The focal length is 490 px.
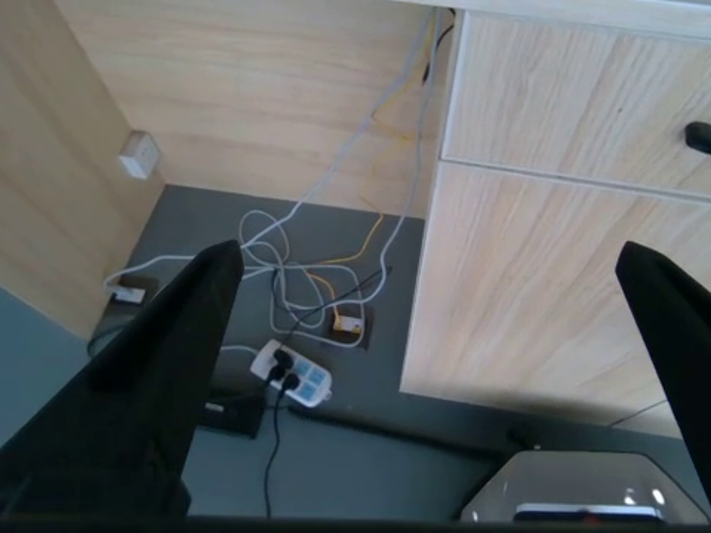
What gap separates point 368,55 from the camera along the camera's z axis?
0.833m

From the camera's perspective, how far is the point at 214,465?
972 mm

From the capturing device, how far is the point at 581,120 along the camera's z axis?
0.327 metres

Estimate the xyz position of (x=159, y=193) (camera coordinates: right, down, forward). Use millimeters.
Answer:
(-459, -174, 1231)

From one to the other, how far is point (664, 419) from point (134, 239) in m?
1.162

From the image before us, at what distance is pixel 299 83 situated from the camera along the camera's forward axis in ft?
2.998

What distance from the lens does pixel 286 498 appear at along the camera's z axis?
3.086 feet

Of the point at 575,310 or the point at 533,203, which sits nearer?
the point at 533,203

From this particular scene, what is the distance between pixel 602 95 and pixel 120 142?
1.017m

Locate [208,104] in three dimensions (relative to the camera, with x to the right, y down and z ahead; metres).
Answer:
(-0.283, -0.316, 1.006)

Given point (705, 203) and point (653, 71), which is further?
point (705, 203)

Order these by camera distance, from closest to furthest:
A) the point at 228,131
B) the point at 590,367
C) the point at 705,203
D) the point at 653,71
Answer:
the point at 653,71 < the point at 705,203 < the point at 590,367 < the point at 228,131

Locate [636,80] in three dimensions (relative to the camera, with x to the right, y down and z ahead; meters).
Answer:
(0.173, -0.114, 0.293)

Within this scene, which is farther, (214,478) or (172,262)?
(172,262)

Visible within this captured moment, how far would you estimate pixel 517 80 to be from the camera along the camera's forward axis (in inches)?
12.23

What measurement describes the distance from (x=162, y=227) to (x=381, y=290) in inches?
20.95

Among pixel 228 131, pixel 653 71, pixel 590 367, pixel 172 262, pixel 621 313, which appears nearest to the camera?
pixel 653 71

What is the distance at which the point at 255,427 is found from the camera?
0.986 meters

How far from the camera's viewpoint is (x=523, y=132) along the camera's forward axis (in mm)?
347

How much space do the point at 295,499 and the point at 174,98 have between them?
80.4 cm

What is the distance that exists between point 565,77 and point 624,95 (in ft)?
0.135

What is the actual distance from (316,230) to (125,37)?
0.523m

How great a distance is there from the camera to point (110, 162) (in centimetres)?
106.8
